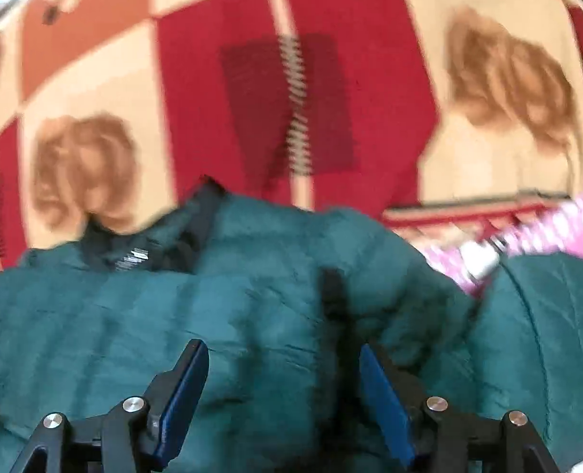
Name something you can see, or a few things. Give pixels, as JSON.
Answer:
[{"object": "jacket", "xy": [110, 324]}]

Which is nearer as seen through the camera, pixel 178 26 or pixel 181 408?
pixel 181 408

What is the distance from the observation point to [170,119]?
0.881 ft

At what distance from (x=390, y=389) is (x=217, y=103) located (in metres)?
0.28

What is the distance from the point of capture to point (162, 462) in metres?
0.05

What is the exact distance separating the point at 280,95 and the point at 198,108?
82mm

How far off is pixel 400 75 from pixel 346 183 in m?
0.13

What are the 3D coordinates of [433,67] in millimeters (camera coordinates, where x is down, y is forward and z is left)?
(-180, 245, -147)

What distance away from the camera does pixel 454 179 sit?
258 millimetres

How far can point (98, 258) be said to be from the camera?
23.5cm

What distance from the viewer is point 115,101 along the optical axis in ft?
0.88

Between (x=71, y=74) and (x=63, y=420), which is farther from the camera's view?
(x=71, y=74)

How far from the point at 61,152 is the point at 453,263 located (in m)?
0.46

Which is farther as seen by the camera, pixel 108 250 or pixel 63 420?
pixel 108 250

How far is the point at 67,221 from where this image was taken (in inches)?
11.58

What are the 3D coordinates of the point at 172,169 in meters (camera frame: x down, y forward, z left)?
(-0.070, 0.277, 0.119)

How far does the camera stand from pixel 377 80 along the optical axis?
251mm

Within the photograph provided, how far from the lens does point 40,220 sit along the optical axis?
0.30 m
